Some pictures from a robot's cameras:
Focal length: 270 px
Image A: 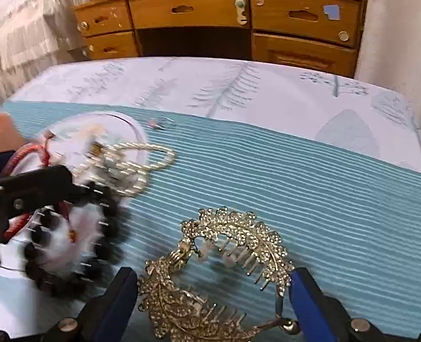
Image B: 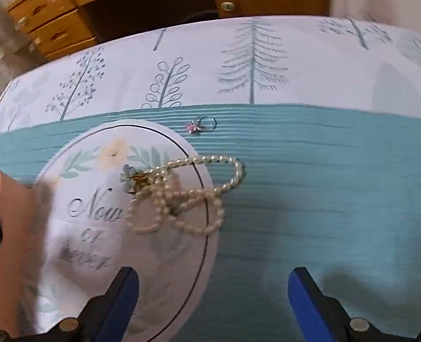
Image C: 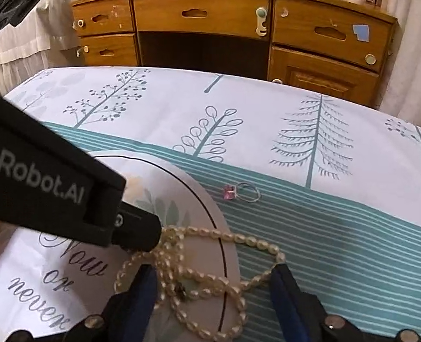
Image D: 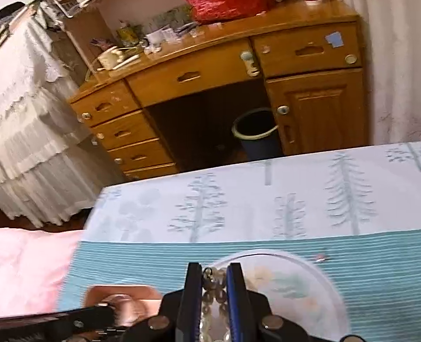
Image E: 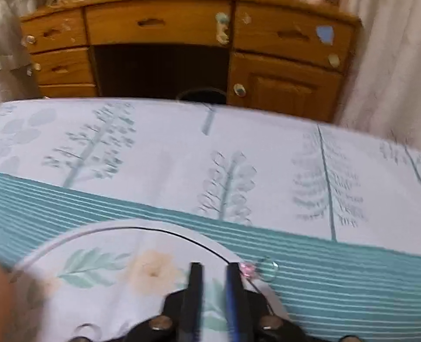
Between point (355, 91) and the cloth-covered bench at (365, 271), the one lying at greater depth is point (355, 91).
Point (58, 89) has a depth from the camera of 94.9 cm.
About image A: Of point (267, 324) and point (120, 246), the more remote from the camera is point (120, 246).
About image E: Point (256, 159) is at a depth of 22.2 cm.
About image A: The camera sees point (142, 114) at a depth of 26.8 cm.
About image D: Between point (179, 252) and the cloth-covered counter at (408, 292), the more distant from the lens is point (179, 252).
